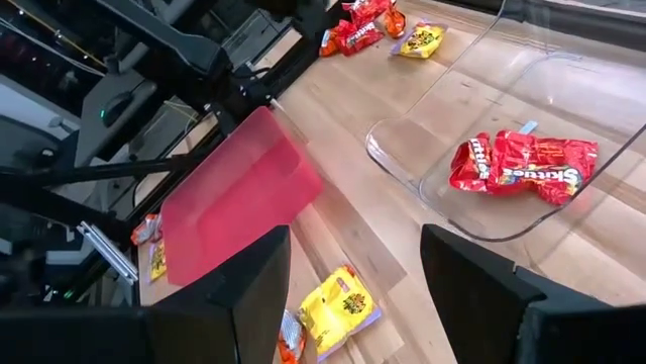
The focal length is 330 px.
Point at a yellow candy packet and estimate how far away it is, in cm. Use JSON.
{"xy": [339, 309], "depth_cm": 34.9}
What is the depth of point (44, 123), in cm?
282.5
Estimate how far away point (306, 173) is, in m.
0.432
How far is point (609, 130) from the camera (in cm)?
30.1
